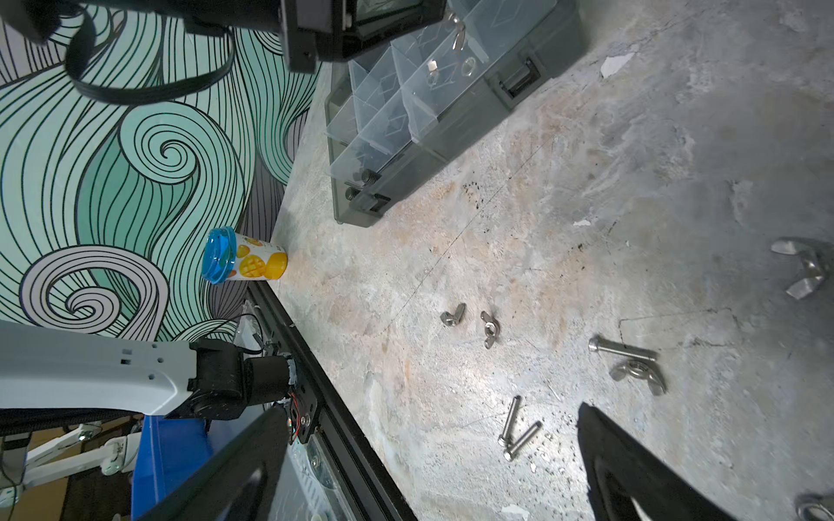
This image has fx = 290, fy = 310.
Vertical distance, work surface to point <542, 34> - 5 centimeters.
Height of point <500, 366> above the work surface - 0 centimeters.
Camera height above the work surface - 23 centimeters.
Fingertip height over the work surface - 15 centimeters.
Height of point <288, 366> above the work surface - 2 centimeters.
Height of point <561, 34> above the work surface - 3 centimeters.
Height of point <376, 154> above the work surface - 4 centimeters.
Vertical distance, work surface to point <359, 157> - 5 centimeters.
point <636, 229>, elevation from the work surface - 0 centimeters.
